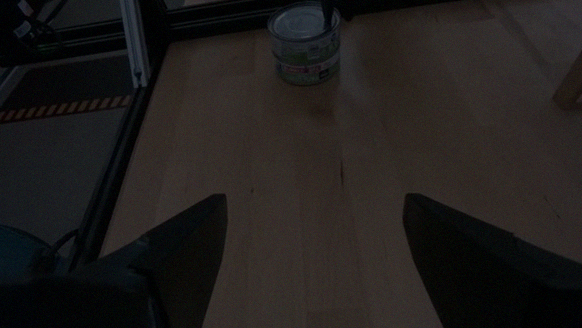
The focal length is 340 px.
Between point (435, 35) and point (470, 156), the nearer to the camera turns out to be point (470, 156).
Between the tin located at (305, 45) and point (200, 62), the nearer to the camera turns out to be the tin located at (305, 45).
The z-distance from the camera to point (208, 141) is 386 millimetres.
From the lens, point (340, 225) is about 303 millimetres away.
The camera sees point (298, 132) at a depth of 379 millimetres.
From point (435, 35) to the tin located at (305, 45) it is 199 millimetres.
